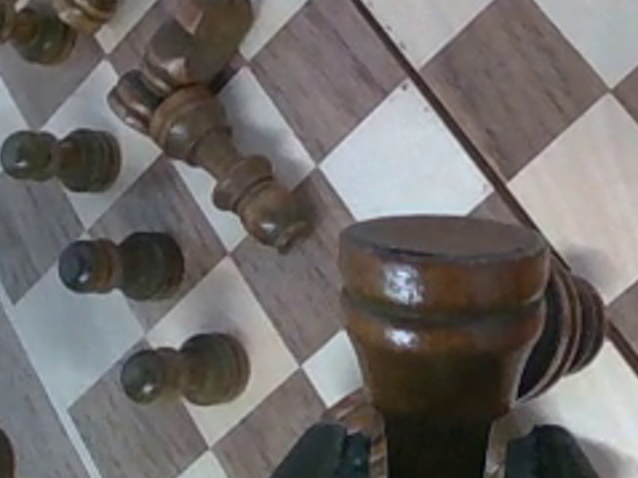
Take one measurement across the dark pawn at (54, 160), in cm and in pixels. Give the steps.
Real span ≈ 2.7 cm
Edge pixels: (1, 160), (118, 160)
Apparent span = 118 - 1 = 117 px
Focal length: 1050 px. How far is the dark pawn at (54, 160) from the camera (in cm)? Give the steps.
Depth = focal length · real span / apparent span = 1050 · 2.7 / 117 = 24.2 cm
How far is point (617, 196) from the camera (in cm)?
19.6
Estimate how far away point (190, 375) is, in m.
0.215
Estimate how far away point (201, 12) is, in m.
0.224
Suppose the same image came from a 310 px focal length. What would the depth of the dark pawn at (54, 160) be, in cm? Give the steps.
Depth = focal length · real span / apparent span = 310 · 2.7 / 117 = 7.2 cm
